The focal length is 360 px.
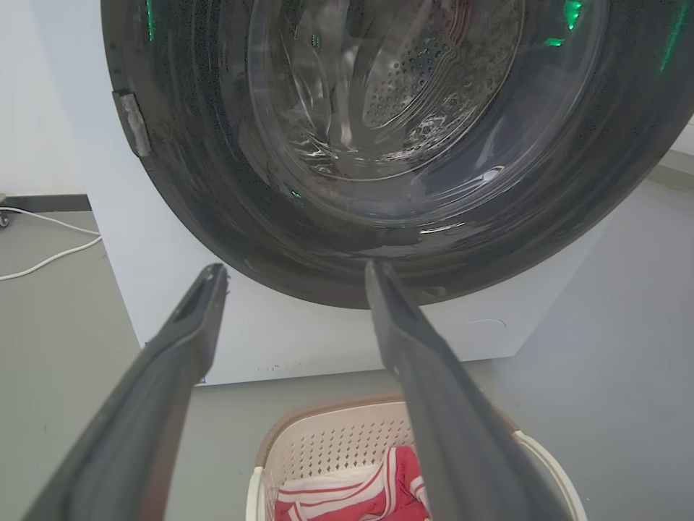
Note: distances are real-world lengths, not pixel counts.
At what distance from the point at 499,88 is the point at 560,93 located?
0.187ft

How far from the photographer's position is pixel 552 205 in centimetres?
40.4

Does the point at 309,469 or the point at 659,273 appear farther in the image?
the point at 659,273

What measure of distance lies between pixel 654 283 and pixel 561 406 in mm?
528

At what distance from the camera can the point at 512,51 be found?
35.8 cm

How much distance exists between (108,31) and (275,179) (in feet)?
0.572

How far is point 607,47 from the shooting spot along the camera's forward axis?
0.317 metres

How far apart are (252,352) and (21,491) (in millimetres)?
366

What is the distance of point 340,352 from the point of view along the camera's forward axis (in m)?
0.561

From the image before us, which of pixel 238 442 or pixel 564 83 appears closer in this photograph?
pixel 564 83

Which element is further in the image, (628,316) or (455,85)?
(628,316)

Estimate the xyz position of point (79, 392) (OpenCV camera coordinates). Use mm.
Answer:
(-442, 221, 541)

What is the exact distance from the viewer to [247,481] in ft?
1.580

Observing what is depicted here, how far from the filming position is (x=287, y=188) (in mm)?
354

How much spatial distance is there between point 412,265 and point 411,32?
0.238m

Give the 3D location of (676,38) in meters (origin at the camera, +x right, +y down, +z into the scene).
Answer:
(0.281, -0.189, 0.309)

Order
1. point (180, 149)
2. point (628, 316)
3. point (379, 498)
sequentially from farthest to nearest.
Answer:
point (628, 316) → point (379, 498) → point (180, 149)

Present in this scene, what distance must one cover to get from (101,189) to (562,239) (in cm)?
49.2

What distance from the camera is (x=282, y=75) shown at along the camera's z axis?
0.312 m

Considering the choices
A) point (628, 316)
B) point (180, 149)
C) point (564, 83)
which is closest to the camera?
point (180, 149)

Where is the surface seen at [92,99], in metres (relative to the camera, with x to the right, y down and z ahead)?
(-0.208, -0.132, 0.261)

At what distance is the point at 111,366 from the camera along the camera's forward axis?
0.588 meters

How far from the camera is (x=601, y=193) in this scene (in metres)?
0.394
